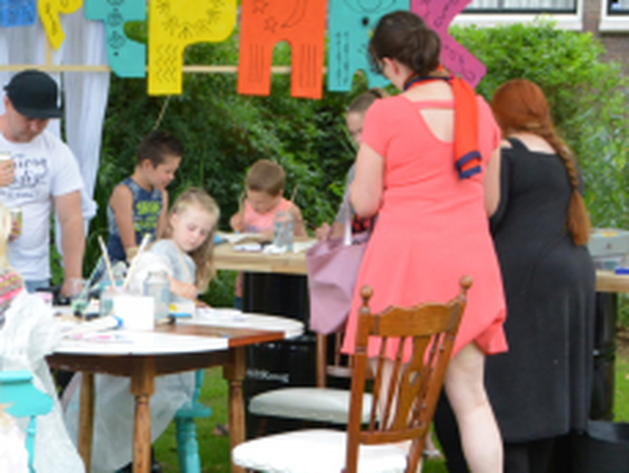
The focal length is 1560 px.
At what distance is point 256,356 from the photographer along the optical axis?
7757 millimetres

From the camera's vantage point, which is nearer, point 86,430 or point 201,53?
point 86,430

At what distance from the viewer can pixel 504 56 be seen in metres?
15.4

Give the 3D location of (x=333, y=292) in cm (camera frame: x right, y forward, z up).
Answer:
(8, 685, -25)

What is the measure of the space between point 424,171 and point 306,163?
6927 millimetres

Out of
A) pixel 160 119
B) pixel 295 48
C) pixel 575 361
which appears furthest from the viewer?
pixel 160 119

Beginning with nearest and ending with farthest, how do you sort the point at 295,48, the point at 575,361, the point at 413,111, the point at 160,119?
the point at 413,111
the point at 575,361
the point at 295,48
the point at 160,119

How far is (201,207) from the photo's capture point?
690 cm

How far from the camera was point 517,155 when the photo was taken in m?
6.69

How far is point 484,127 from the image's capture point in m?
6.03

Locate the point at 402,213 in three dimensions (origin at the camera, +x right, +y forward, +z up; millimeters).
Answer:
(325, 6001, 85)

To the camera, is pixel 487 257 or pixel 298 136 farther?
pixel 298 136

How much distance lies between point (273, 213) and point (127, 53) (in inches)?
46.1

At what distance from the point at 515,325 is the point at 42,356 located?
235cm

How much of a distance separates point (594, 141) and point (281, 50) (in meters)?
2.62

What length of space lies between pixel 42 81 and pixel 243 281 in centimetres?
205

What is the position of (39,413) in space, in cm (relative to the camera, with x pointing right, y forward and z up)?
(-85, 479, -55)

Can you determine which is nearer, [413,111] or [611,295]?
[413,111]

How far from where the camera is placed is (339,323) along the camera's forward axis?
685cm

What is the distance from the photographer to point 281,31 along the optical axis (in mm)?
8705

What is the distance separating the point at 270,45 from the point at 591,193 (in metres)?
4.44

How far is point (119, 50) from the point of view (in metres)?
8.41

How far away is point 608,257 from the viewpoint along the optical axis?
7.37 metres
